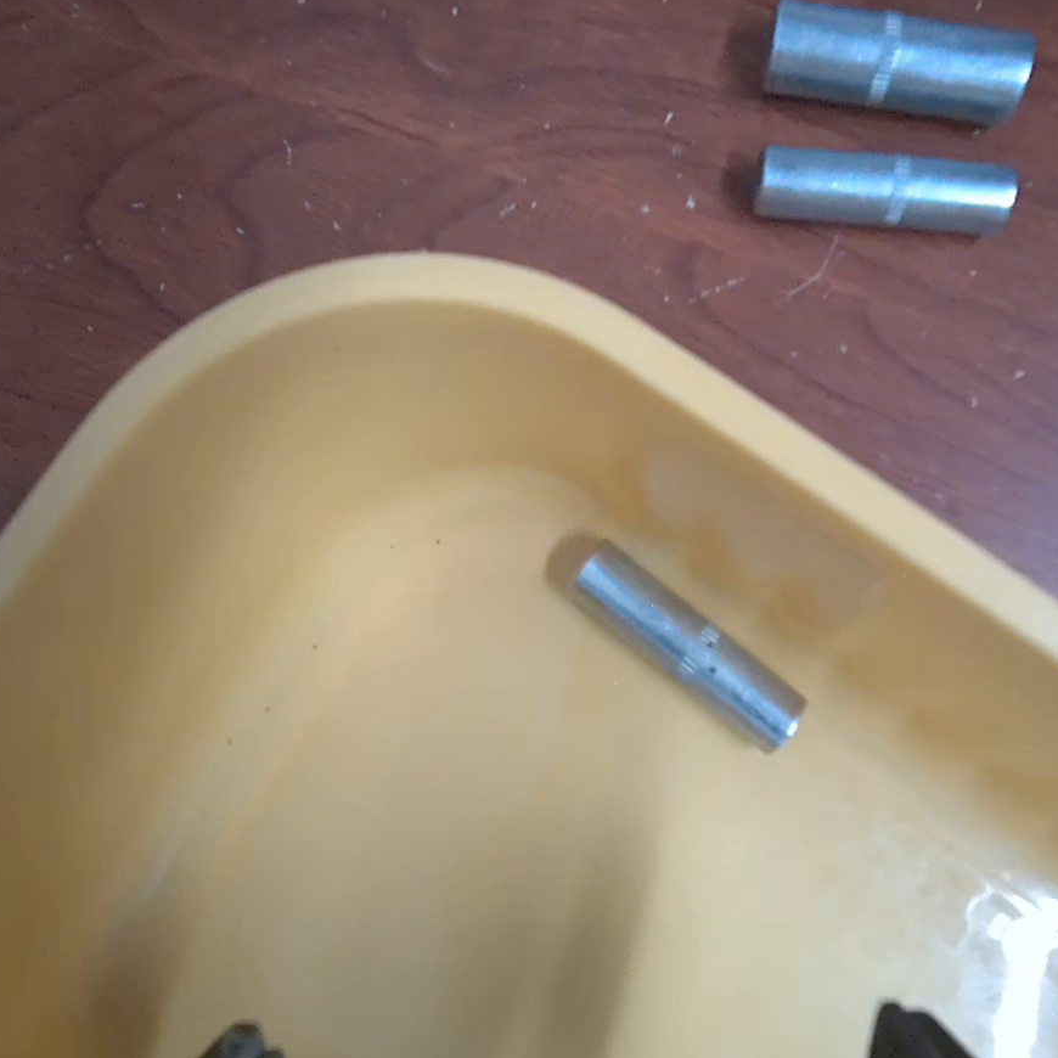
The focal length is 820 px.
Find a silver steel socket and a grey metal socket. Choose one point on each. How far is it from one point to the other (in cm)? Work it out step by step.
Silver steel socket: pixel (892, 190), depth: about 15.5 cm
Grey metal socket: pixel (867, 58), depth: about 15.6 cm
Offset across the image: about 2.4 cm
Depth offset = 15.6 - 15.5 = 0.1 cm
Total distance = sqrt(offset across the image^2 + depth offset^2) = sqrt(2.4^2 + 0.1^2) = 2.4 cm
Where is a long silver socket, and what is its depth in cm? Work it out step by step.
Position in the image: (617, 591)
Edges: (584, 564), (795, 733)
Apparent span = sqrt((795 - 584)^2 + (733 - 564)^2) = 270 px
Actual span: about 4.8 cm
Distance = focal length * actual span / apparent span = 820 * 4.8 / 270 = 14.6 cm
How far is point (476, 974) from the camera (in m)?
0.153
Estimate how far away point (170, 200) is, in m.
0.175
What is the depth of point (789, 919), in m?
0.150
